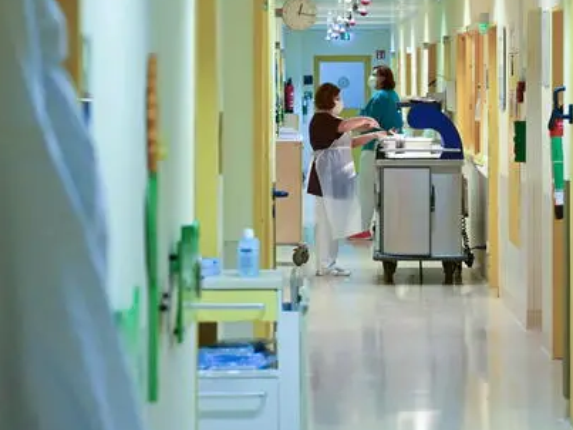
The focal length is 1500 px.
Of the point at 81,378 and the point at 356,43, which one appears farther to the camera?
the point at 356,43

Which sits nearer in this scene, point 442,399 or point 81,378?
point 81,378

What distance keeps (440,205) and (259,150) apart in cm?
652

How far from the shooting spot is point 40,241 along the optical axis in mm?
2111

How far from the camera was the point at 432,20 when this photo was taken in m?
19.3

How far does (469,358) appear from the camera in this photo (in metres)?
9.76

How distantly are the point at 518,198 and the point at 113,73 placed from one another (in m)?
8.43

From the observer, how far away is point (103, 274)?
221 cm

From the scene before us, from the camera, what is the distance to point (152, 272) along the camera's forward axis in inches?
151

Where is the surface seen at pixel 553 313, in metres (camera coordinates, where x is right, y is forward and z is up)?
(1.71, 9.57, -0.63)

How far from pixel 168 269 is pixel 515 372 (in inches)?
209

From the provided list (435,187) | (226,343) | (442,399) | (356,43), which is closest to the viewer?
(226,343)

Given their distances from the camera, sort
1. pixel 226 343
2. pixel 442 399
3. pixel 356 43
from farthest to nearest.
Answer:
pixel 356 43 → pixel 442 399 → pixel 226 343

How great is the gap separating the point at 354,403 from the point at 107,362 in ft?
20.4

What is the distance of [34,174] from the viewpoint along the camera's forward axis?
2.10 meters

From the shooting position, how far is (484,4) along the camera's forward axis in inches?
539

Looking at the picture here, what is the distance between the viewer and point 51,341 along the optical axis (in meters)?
2.10

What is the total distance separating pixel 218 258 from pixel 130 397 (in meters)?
4.21

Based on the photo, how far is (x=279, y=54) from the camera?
14367mm

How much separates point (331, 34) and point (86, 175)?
27876 mm

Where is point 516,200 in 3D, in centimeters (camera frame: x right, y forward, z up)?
(175, 1140, 11)

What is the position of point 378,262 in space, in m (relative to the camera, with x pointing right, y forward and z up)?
(0.95, 15.41, -0.49)

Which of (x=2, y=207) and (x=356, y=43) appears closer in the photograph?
(x=2, y=207)
